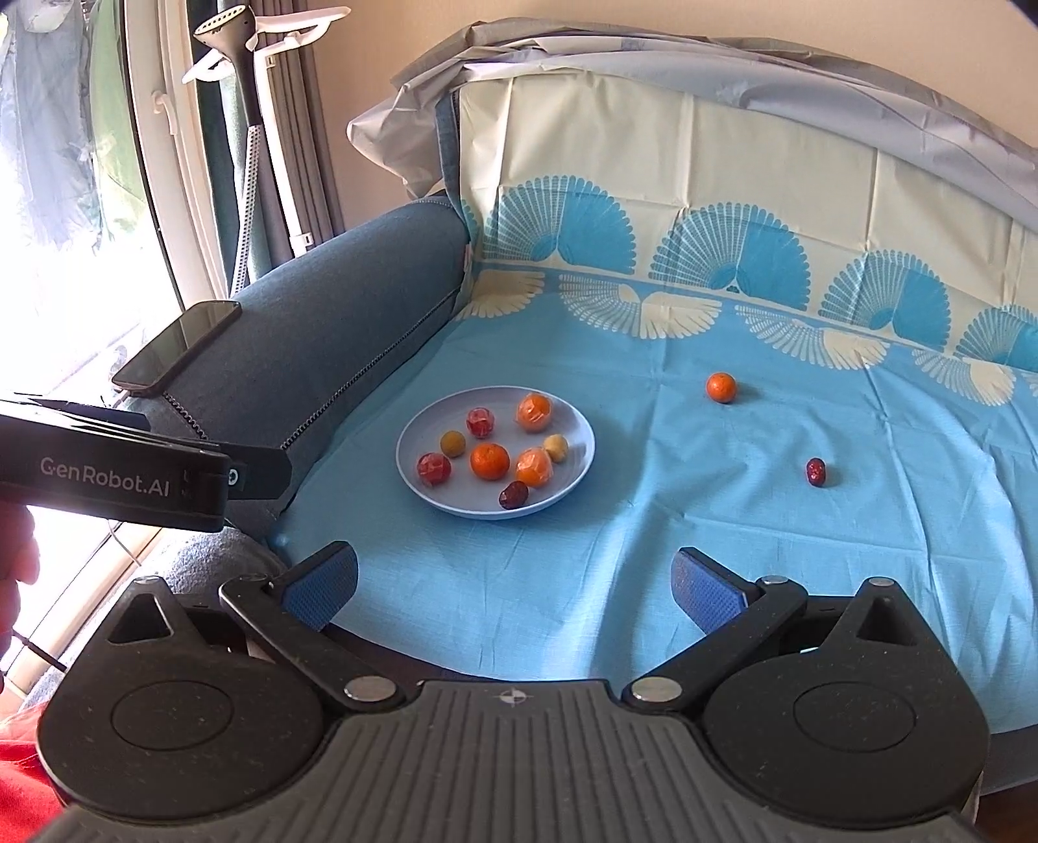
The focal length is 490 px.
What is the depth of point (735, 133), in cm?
60.2
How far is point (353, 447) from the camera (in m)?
0.51
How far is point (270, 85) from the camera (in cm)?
66.6
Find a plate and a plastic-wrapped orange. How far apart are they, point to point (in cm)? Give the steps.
Plate: at (466, 496), depth ≈ 45.8 cm
Plastic-wrapped orange: at (535, 469), depth ≈ 44.8 cm
Difference across the image ≈ 7.0 cm
Depth difference = 45.8 - 44.8 = 1.0 cm
Distance = sqrt(difference across the image^2 + depth difference^2) = sqrt(7.0^2 + 1.0^2) = 7.1 cm
